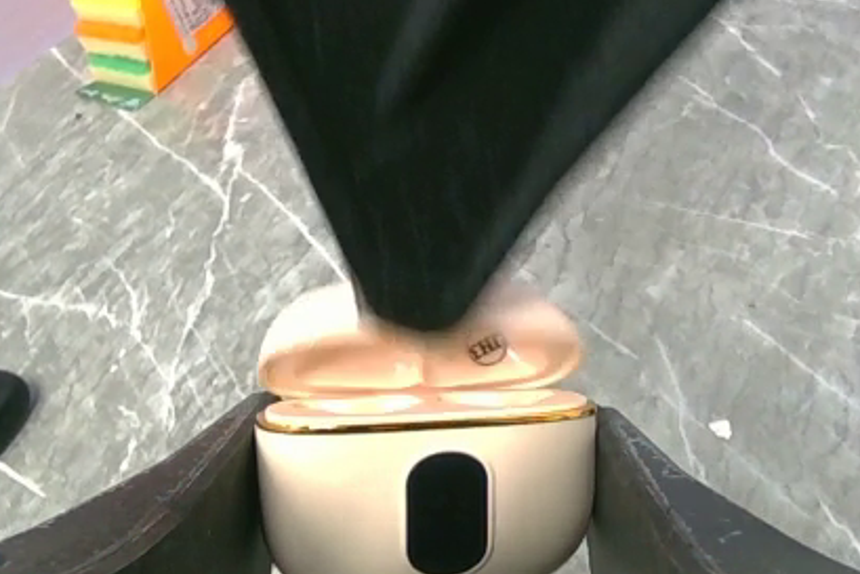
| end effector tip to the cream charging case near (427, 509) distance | 33 millimeters. |
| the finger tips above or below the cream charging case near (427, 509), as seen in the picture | Above. |
